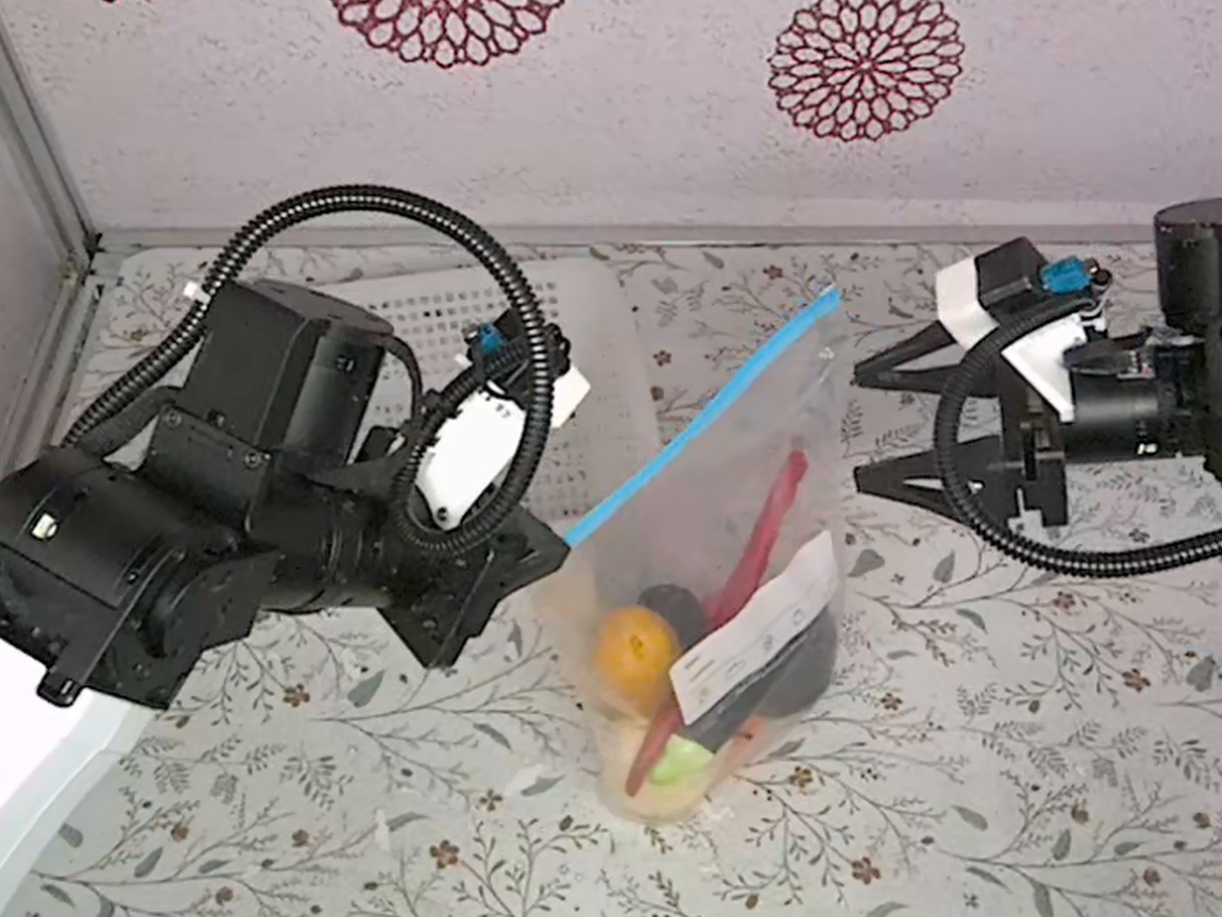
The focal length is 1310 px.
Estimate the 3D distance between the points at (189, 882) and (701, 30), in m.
0.76
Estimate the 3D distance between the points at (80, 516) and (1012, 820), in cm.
68.2
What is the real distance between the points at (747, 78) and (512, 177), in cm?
24.4
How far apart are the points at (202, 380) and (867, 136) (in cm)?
85.4
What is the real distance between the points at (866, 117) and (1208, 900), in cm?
68.9
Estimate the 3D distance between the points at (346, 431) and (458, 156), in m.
0.74
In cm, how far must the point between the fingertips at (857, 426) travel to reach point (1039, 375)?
11.1
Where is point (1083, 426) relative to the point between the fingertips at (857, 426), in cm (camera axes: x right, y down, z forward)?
9.9, -0.3, -6.0
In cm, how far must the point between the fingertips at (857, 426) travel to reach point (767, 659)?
19.2
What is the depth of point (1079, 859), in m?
0.87
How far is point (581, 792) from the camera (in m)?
0.90
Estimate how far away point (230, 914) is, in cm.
84.8
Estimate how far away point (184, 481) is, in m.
0.48
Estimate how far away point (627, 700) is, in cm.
73.8
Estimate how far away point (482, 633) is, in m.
0.57
